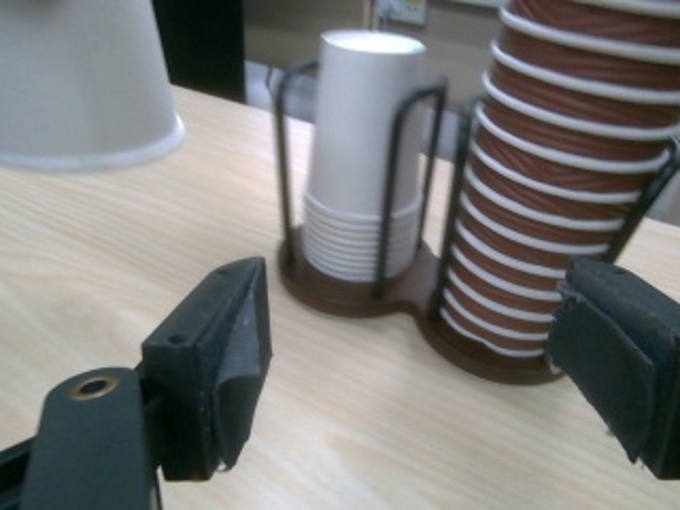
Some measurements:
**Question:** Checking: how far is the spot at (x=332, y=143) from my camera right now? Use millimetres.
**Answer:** 253

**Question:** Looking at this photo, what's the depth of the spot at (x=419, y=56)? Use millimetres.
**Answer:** 234

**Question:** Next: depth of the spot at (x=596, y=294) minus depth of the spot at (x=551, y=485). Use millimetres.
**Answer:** -116

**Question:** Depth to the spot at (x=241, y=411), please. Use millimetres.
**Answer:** 78

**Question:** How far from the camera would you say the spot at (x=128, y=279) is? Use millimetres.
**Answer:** 306

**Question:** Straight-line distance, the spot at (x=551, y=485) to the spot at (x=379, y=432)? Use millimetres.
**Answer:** 80

